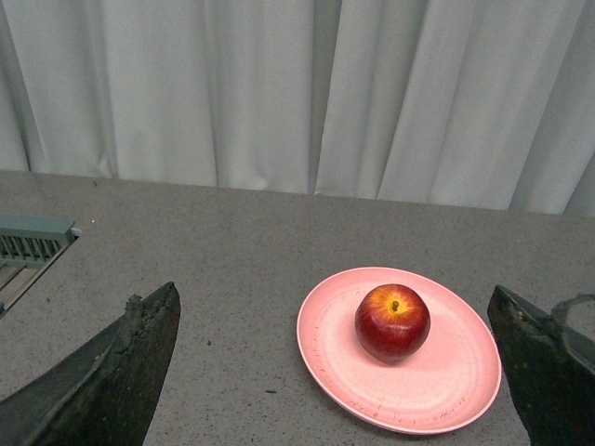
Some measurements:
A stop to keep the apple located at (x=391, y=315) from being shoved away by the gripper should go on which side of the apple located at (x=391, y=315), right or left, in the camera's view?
right

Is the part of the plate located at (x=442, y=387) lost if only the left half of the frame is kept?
yes

